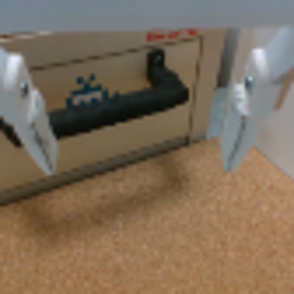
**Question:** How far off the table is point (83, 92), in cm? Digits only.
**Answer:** 13.6

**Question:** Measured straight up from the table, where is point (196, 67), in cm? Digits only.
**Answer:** 13.5

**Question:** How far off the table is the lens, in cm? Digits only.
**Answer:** 38.6

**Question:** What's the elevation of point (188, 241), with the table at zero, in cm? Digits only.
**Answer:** 0.0

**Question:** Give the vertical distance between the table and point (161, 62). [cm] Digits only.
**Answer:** 16.2

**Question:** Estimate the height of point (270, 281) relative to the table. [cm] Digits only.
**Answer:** 0.0

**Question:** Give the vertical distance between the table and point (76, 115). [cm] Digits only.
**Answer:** 15.4

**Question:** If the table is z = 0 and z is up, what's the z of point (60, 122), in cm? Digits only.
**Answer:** 15.2

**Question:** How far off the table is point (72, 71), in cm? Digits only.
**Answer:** 16.7

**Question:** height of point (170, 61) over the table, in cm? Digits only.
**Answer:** 15.4

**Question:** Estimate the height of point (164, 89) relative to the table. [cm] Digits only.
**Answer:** 15.5

